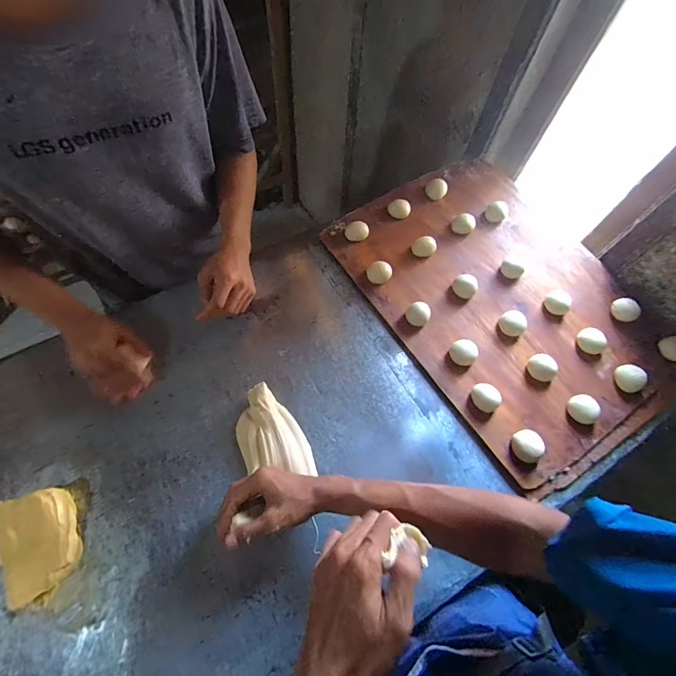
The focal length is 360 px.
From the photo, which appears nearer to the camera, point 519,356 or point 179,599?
point 179,599

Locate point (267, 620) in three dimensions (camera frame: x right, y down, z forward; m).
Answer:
(-0.088, 0.353, 0.452)

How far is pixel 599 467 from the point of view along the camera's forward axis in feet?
1.83

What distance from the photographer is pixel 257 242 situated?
53.25 inches

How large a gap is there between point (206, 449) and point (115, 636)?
0.23 m

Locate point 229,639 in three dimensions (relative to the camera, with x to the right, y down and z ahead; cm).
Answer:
(-13.3, 37.0, 44.3)

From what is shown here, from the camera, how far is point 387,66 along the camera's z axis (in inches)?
39.66

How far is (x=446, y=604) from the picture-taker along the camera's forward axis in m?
0.48

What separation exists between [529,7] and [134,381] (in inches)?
37.68

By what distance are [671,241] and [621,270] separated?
9.2 centimetres

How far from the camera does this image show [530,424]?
1.855 ft

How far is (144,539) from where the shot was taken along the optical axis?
18.87 inches

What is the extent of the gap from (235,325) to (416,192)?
473mm

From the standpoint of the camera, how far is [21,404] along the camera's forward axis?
0.55m

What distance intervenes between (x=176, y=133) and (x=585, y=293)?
2.431 feet

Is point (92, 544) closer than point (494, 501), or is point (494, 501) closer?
point (494, 501)

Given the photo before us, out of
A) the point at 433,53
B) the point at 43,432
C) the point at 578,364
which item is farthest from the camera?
the point at 433,53

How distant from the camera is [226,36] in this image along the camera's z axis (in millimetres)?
493

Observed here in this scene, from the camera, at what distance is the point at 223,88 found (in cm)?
52.7

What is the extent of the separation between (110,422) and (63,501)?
0.11 metres

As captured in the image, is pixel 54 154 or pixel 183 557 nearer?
pixel 54 154

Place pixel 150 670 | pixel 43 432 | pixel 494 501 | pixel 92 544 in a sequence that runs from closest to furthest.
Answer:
1. pixel 494 501
2. pixel 150 670
3. pixel 92 544
4. pixel 43 432

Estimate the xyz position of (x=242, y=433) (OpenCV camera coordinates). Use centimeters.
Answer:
(-14.2, 14.2, 53.7)
